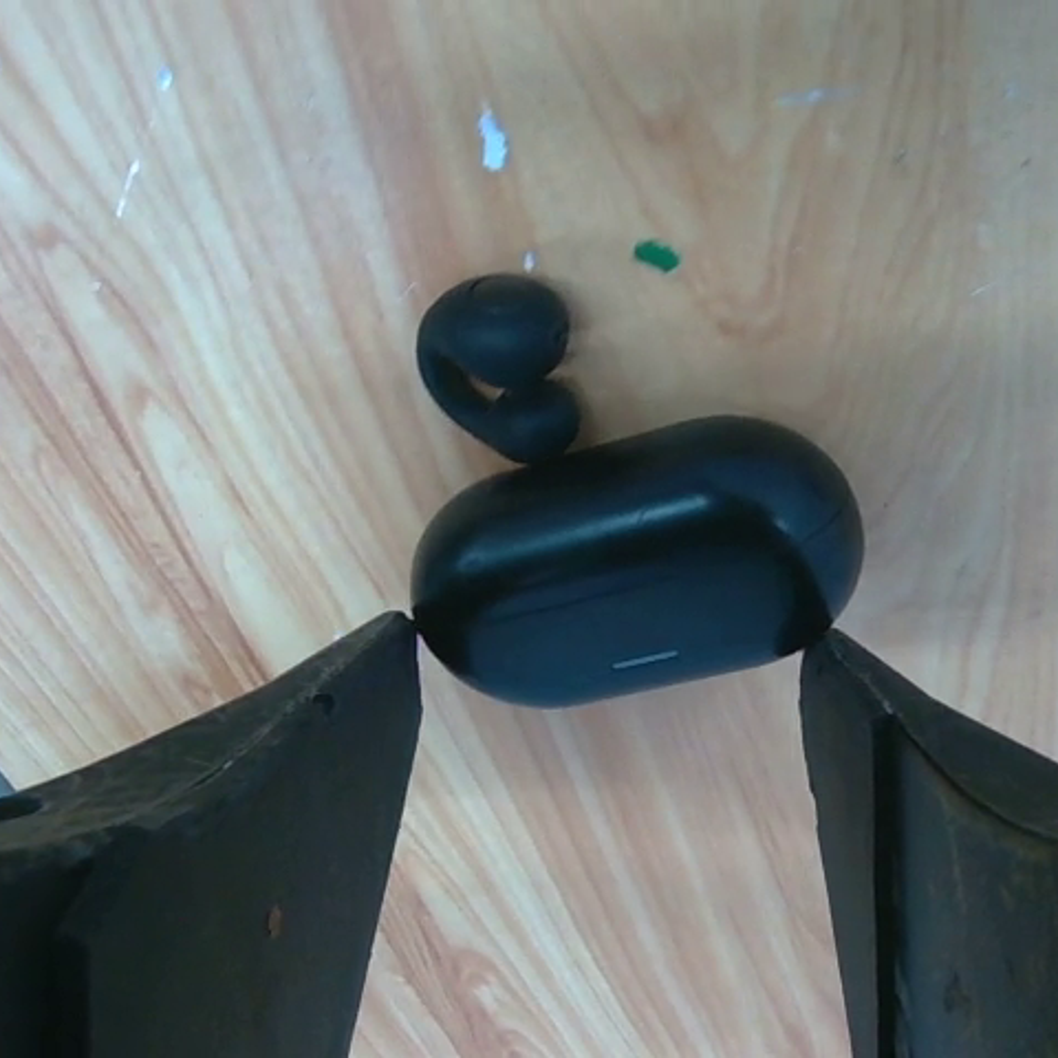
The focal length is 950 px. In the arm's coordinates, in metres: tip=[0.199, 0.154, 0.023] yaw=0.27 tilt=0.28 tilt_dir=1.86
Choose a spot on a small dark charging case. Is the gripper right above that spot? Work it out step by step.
Small dark charging case: pixel (644, 563)
Going straight down, the gripper lands at: (607, 638)
Offset right in the image ~ 0.006 m
Offset up in the image ~ 0.021 m
Image right, in the arm's axes = (cos(yaw), sin(yaw)) = (cos(0.27), sin(0.27)) = (0.964, 0.267)
Image up, in the arm's axes = (-sin(yaw), cos(yaw)) = (-0.267, 0.964)
Move = offset right * image right + offset up * image up = 0.006 * (0.964, 0.267) + 0.021 * (-0.267, 0.964) = (0.000, 0.022) m
Goal = tip + move = (0.199, 0.154) + (0.000, 0.022) = (0.199, 0.176) m
Distance to move = sqrt(0.000**2 + 0.022**2) = 0.022 m
Lined up (within 0.02 m)? 0.022 >= 0.02, so no
